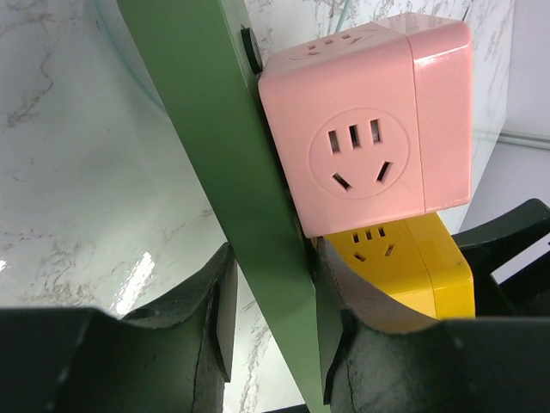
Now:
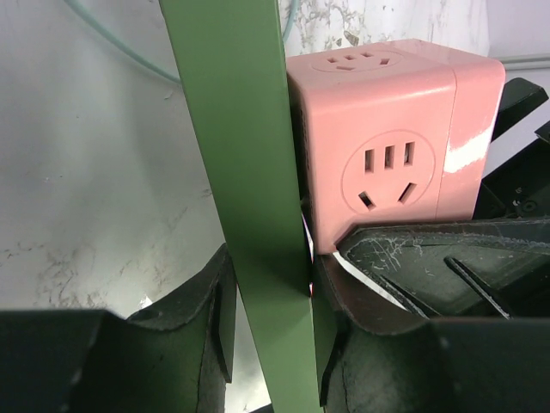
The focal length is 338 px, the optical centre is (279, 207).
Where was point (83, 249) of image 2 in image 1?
[85, 245]
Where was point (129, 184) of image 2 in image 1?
[139, 194]
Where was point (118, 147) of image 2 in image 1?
[137, 161]
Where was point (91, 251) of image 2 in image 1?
[92, 247]
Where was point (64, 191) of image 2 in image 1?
[82, 191]
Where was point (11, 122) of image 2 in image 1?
[53, 127]
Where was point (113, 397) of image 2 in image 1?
on the gripper
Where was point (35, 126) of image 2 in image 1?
[71, 133]
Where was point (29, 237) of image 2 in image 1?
[42, 226]
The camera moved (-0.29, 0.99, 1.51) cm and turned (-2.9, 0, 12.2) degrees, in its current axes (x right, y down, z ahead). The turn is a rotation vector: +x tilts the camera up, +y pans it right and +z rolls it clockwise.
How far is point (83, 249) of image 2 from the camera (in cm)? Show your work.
In image 1: (85, 245)
Lens distortion: small
Corrected for the turn = (85, 245) rotated by (2.9, 0, -12.2) degrees = (97, 268)
Parallax in y = 268 - 249 = 19 px
Pixels from centre = 268 - 207 = 61 px
Depth = (focal length * move down - pixels from centre * move ahead) / parallax = (338 * 0.99 - 61 * 1.51) / 19 = (334.62 - 92.11) / 19 = 242.51 / 19 = 12.8 cm
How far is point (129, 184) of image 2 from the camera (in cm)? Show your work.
In image 1: (139, 194)
Lens distortion: small
Corrected for the turn = (139, 194) rotated by (2.9, 0, -12.2) degrees = (137, 207)
Parallax in y = 207 - 184 = 23 px
Pixels from centre = 207 - 207 = 0 px
Depth = (focal length * move down - pixels from centre * move ahead) / parallax = (338 * 0.99 - 0 * 1.51) / 23 = (334.62 - 0) / 23 = 334.62 / 23 = 14.5 cm
